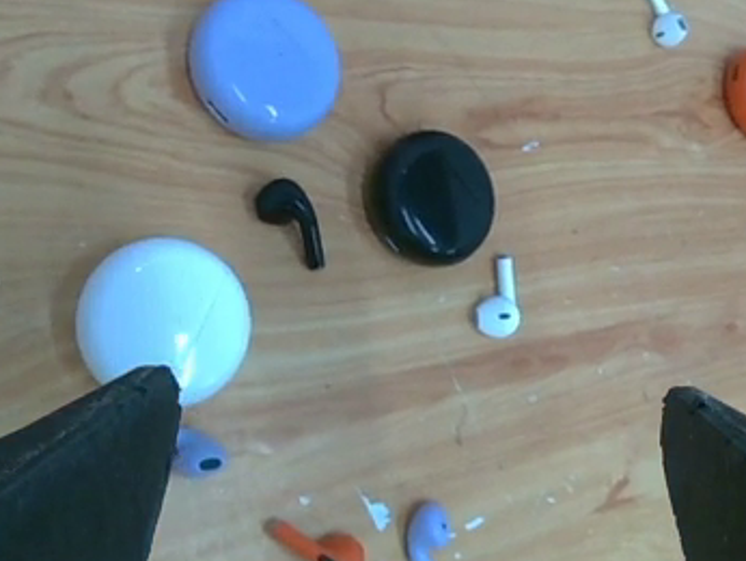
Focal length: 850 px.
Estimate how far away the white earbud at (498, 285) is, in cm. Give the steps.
Actual size ≈ 3.2 cm
Edges: (498, 257), (498, 337)
Size in the image = 337 − 257 = 80 px
Distance = focal length × actual size / size in the image = 850 × 3.2 / 80 = 34.0 cm
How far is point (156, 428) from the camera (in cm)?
14.0
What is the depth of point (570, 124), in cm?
36.3
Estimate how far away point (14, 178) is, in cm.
23.7
